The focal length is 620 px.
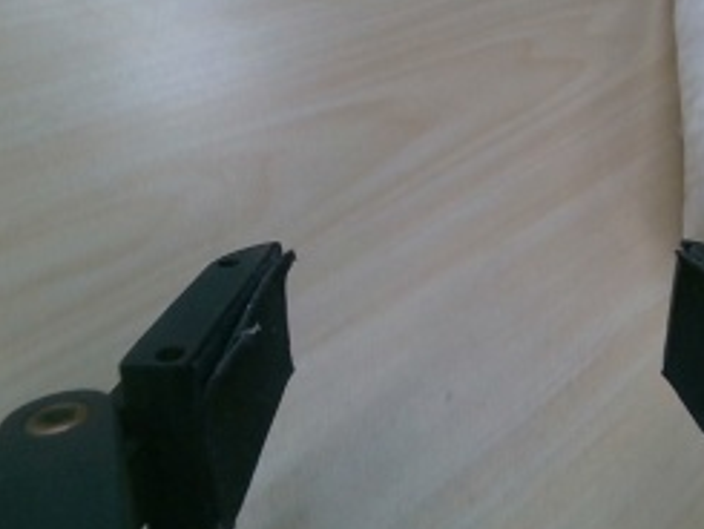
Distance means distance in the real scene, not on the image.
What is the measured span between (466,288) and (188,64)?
124 millimetres

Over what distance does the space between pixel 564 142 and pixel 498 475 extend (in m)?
0.120

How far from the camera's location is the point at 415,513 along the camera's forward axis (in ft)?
0.446

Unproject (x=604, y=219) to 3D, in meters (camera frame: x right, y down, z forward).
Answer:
(0.080, -0.014, 0.189)

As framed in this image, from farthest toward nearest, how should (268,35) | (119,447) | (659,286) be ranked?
(268,35) → (659,286) → (119,447)

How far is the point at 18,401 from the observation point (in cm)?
14.6

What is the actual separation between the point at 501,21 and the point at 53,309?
19.7 cm

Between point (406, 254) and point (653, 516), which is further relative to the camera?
point (406, 254)

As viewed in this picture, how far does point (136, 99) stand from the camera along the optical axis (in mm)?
204

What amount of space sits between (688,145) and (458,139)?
0.078m

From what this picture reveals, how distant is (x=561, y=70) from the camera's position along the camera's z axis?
233mm

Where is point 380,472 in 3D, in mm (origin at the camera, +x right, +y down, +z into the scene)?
(7, 47, 141)

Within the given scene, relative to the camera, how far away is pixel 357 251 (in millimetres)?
176

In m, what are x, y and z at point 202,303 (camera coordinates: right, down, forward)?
(-0.019, 0.005, 0.082)

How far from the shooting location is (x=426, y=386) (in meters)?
0.153

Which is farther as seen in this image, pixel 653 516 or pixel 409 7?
pixel 409 7

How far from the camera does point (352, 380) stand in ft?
0.503

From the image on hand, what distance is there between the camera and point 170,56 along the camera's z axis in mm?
218

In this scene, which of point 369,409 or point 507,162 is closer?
point 369,409

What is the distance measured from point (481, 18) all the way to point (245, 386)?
0.216 metres

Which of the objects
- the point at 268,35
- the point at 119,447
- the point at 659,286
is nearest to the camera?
the point at 119,447

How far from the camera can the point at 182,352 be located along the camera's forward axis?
72 millimetres

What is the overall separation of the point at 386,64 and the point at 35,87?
11.5 cm
